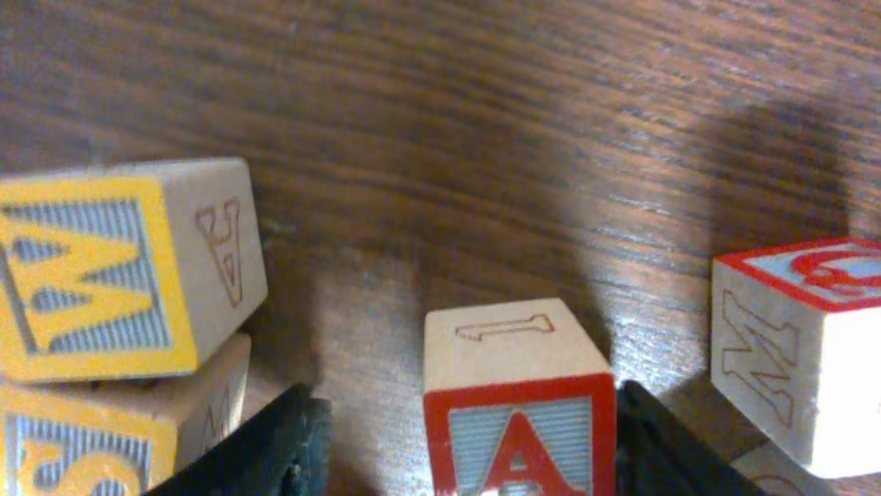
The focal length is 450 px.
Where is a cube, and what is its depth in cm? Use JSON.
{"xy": [518, 398], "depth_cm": 6.9}
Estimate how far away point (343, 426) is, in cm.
8.5
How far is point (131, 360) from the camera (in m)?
0.07
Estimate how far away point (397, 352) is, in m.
0.10
